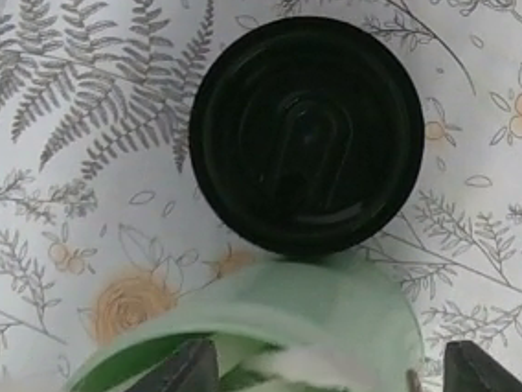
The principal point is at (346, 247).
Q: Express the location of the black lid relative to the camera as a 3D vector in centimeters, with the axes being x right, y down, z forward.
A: [-1.5, -5.2, 30.3]
